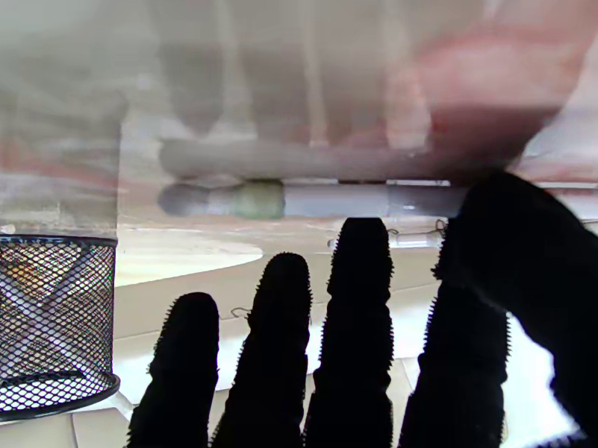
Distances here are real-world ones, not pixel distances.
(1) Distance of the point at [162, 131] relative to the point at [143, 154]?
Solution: 0.6 inches
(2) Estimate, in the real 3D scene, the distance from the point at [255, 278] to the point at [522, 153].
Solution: 18.0 inches
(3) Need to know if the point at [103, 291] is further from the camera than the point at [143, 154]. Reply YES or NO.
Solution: YES
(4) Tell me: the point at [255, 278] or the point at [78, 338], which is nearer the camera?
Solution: the point at [78, 338]
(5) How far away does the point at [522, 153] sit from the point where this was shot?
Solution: 2.8 inches
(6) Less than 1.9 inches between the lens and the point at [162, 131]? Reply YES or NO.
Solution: NO
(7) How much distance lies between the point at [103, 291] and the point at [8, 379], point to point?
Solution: 2.6 inches
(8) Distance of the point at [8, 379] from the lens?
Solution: 9.4 inches
